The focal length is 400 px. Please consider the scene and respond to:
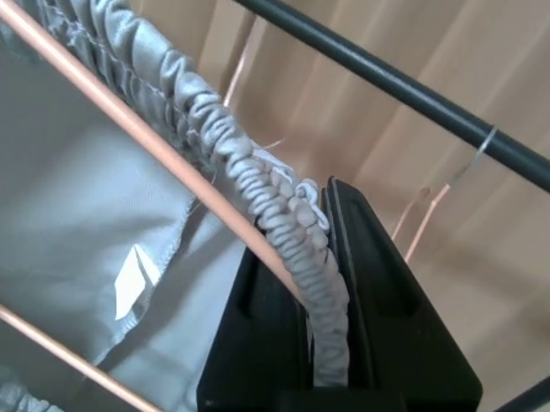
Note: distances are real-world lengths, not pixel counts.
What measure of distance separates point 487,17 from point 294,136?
12.45 inches

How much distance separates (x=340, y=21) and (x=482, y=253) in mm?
414

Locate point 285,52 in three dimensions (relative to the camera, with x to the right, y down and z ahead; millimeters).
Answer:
(17, -231, 612)

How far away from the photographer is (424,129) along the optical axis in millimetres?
582

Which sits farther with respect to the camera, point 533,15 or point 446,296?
point 446,296

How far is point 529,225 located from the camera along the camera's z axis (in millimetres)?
585

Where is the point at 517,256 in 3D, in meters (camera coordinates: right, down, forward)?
(0.375, 0.079, 0.614)

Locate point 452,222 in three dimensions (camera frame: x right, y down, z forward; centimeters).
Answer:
(28.0, 2.6, 62.9)

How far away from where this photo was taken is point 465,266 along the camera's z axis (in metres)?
0.655

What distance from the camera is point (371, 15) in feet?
1.775

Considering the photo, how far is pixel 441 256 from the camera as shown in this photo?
663mm

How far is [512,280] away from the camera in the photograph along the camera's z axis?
635 mm

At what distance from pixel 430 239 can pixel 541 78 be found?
280 mm

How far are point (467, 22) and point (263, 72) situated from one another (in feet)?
0.962

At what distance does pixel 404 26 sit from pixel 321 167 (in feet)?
0.812

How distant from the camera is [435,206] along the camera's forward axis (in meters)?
0.617

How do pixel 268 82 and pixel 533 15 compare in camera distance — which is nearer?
pixel 533 15

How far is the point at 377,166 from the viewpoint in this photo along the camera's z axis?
2.094 ft

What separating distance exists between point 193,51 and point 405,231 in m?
0.460

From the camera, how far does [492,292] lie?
25.84 inches
